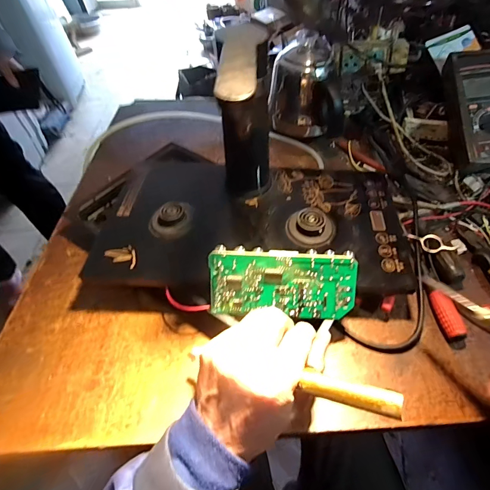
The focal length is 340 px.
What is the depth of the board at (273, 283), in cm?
35.3
